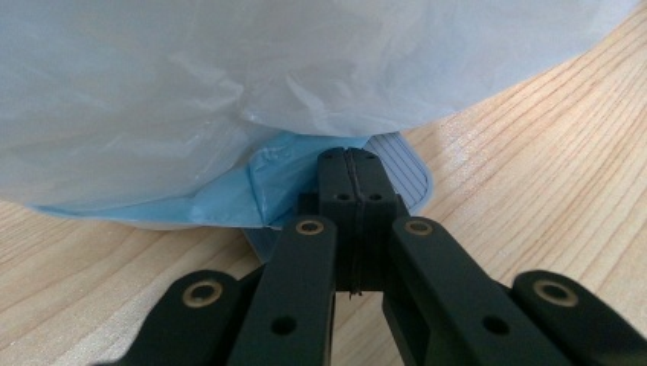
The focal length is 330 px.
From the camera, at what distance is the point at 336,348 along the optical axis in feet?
0.33

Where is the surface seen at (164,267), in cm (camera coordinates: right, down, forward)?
(-5.6, 2.9, 11.5)

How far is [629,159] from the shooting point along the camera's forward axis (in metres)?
0.14

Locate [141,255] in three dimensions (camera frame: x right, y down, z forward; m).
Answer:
(-0.065, 0.026, 0.117)

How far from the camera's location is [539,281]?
60mm

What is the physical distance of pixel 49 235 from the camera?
0.396 ft

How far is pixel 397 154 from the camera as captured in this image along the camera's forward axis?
119 mm

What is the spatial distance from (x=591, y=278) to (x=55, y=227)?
19.4 cm

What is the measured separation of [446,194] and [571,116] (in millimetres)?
79

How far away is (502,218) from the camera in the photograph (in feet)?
0.41

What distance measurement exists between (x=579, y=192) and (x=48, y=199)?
0.563 feet

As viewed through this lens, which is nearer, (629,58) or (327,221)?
(327,221)

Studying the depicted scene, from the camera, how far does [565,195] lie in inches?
5.16

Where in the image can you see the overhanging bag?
(231, 78)

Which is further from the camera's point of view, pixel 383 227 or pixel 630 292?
pixel 630 292

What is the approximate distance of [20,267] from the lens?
0.12 meters

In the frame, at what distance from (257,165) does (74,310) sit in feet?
0.27

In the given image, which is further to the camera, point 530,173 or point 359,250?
point 530,173
